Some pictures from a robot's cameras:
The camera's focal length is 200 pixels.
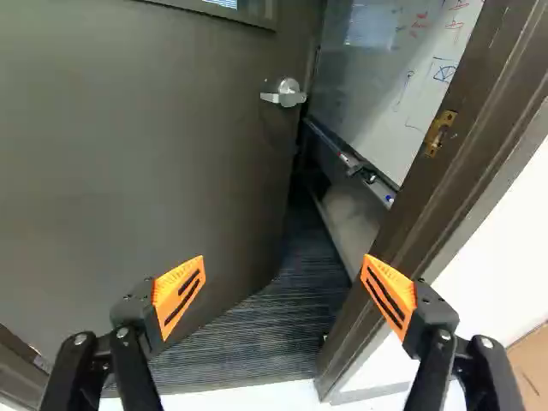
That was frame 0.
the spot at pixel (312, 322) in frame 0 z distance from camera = 1075 millimeters
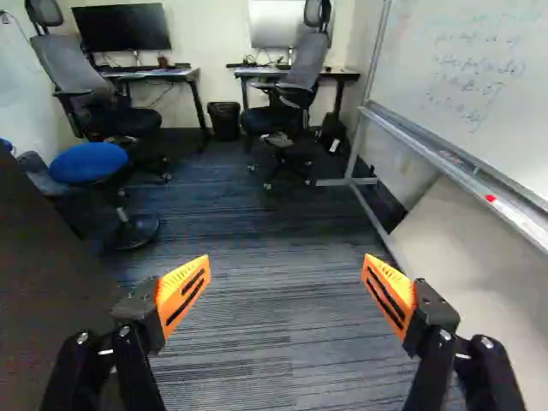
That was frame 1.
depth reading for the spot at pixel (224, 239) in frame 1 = 1339 millimeters
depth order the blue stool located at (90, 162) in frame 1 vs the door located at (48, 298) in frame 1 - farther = The blue stool
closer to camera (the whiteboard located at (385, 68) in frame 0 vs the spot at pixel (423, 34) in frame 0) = The spot at pixel (423, 34) in frame 0
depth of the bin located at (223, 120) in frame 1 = 2433 millimeters
